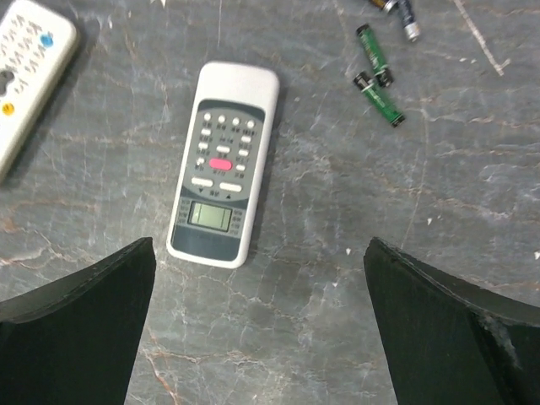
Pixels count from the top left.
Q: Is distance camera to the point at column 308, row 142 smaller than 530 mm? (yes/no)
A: Yes.
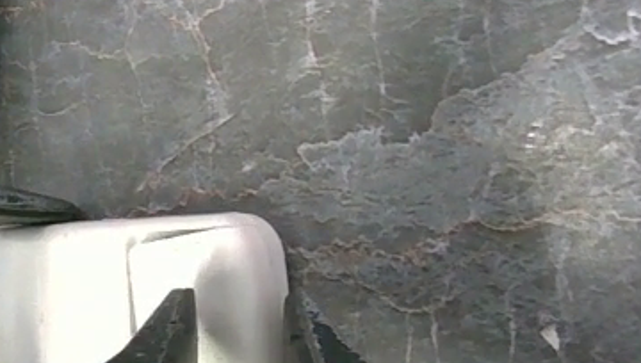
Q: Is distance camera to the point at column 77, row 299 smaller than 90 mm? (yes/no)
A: No.
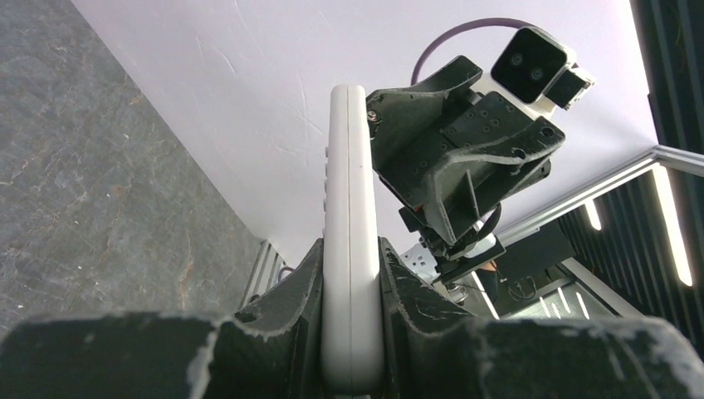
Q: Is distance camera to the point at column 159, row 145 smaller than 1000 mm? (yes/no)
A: Yes.
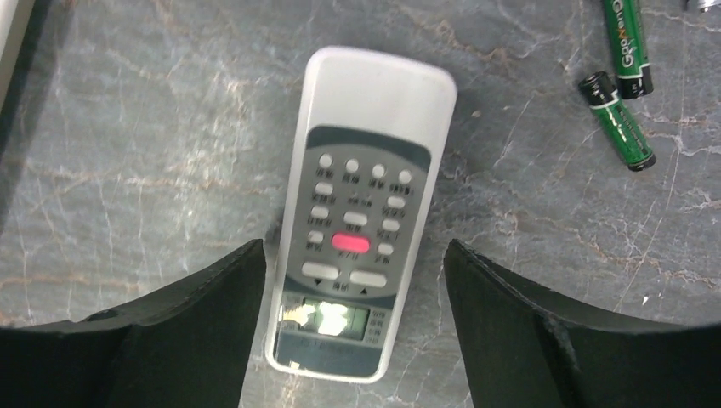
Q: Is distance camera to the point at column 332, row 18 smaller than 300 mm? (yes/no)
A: Yes.
